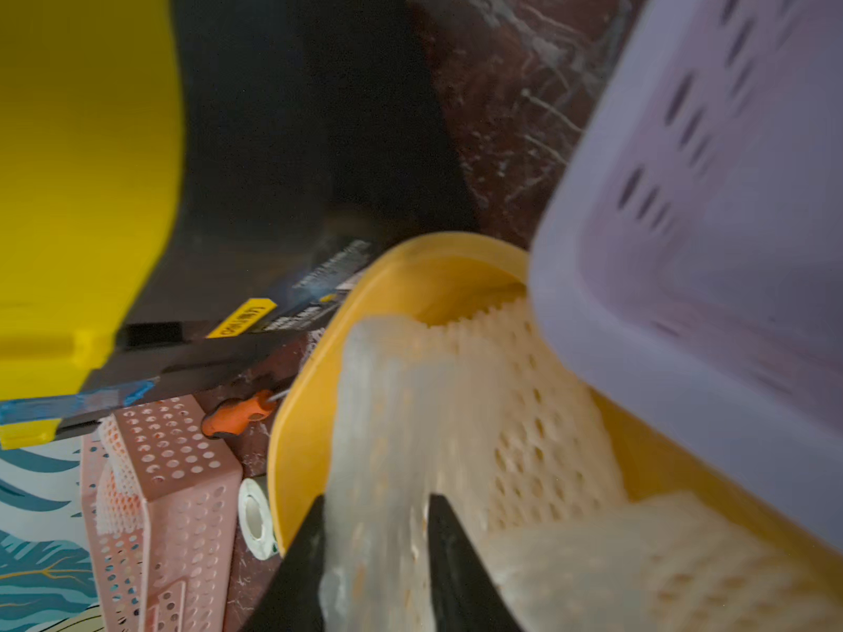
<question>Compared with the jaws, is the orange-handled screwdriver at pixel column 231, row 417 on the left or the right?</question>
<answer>left</answer>
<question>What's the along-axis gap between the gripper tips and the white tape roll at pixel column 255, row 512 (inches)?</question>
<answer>4.5 inches</answer>
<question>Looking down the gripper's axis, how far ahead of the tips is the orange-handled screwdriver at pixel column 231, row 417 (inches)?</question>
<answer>6.5 inches</answer>
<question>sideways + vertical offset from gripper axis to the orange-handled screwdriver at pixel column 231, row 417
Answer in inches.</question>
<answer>left 4.9 inches, down 4.6 inches</answer>
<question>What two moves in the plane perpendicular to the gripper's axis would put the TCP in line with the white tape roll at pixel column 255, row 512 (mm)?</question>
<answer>left 94 millimetres, down 159 millimetres</answer>
